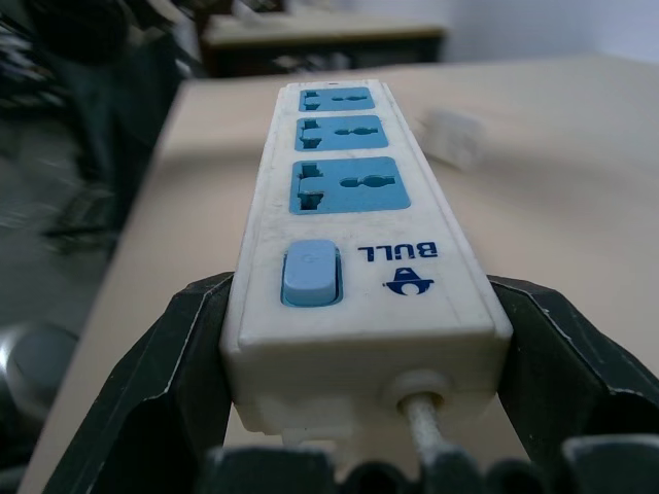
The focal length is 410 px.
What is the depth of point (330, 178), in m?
0.12
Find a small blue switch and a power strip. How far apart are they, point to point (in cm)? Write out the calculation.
Small blue switch: at (310, 282), depth ≈ 7.5 cm
Power strip: at (365, 308), depth ≈ 7.4 cm
Offset in the image plane ≈ 1.1 cm
Depth offset = 7.5 - 7.4 = 0.1 cm
Straight-line distance = √(offset in the image plane² + depth offset²) = √(1.1² + 0.1²) = 1.1 cm
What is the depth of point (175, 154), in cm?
36.8
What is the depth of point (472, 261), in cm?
8.3
